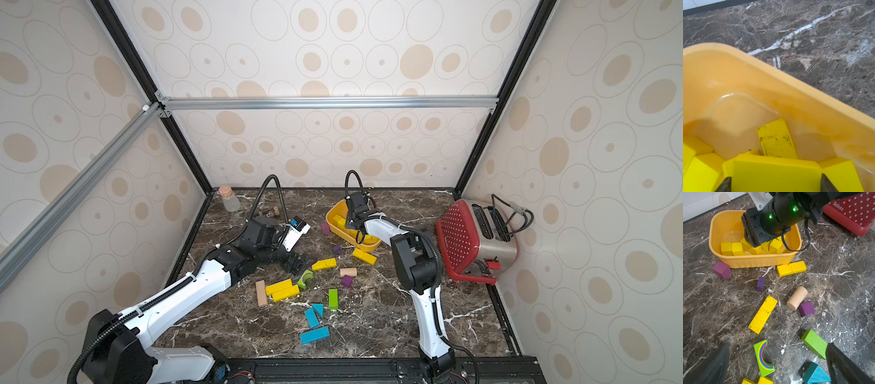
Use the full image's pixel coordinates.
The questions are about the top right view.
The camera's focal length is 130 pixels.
On which side, left or right, of the fingers is the tub at (x=692, y=76)?
left

To aim at the tub at (x=692, y=76), must I shift up or down in what my camera sees?
up

whats the distance gripper tips -> the yellow block at (x=775, y=191)
around 12 mm

How far is it, along the gripper's heading, from the fingertips to the tub at (x=692, y=76)?
around 47 mm

